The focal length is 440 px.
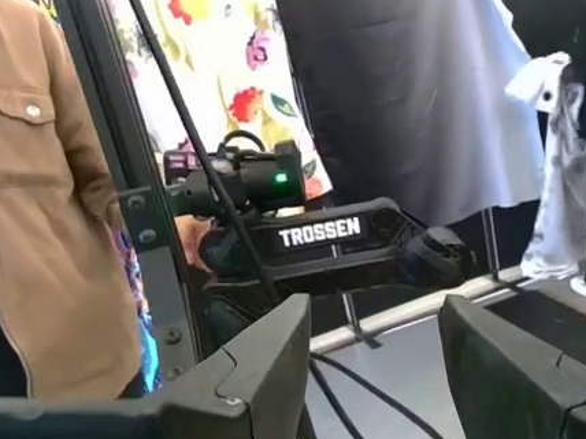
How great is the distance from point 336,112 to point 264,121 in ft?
1.144

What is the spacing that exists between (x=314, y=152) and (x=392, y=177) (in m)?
0.434

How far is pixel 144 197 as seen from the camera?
10.63 inches

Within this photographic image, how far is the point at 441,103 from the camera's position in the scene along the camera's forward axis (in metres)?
2.192

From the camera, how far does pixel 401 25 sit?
6.784 ft

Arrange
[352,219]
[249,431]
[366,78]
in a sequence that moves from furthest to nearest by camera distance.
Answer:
[366,78] > [352,219] > [249,431]

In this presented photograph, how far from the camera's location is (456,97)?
2.201 m

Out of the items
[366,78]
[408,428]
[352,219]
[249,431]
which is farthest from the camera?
[366,78]

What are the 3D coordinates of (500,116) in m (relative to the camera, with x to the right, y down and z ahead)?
(1.105, -0.547, 2.272)

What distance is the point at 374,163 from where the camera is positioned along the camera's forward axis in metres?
2.182

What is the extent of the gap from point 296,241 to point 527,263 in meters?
2.446

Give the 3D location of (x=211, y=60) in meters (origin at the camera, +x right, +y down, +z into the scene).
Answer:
(-0.324, -0.643, 1.838)

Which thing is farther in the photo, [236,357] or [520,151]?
[520,151]

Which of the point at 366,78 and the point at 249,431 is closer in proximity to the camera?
the point at 249,431

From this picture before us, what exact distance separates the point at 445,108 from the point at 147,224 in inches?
86.28

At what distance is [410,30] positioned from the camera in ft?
6.825

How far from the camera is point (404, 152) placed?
220.5 cm

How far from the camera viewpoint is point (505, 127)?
2294mm

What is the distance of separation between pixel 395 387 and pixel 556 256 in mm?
1350

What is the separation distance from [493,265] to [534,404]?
2.722m

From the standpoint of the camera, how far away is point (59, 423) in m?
0.039

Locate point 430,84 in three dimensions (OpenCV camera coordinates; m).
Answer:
(0.686, -0.674, 2.158)

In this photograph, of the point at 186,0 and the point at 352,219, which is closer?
the point at 352,219
